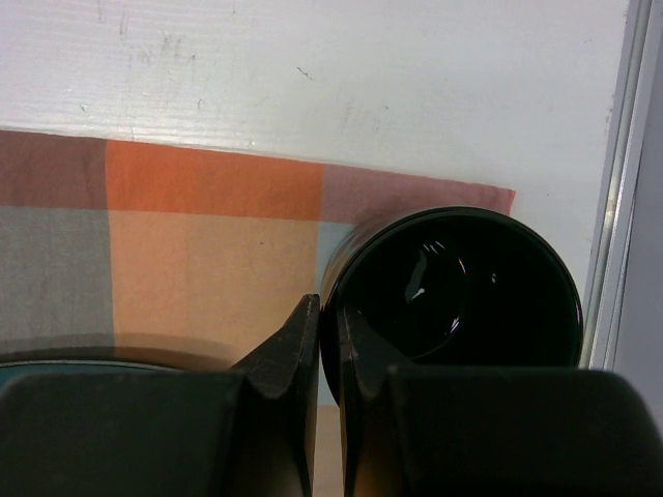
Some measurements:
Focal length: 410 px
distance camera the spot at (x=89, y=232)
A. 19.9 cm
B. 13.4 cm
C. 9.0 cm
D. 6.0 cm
A
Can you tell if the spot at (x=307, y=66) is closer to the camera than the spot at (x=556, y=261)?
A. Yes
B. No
B
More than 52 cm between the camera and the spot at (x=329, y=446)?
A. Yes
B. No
B
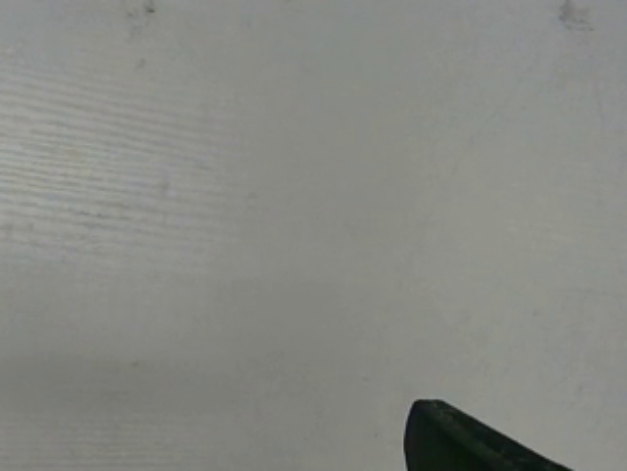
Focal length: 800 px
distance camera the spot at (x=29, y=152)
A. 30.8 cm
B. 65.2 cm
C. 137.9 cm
A
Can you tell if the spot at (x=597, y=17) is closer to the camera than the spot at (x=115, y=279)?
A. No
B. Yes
A
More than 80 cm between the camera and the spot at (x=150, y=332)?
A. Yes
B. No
B
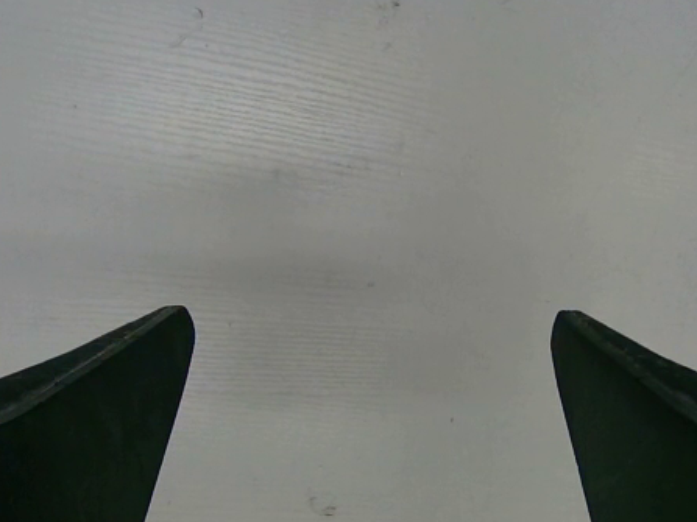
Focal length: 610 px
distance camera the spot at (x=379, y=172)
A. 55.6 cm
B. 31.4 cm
B
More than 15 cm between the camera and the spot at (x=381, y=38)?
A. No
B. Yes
B
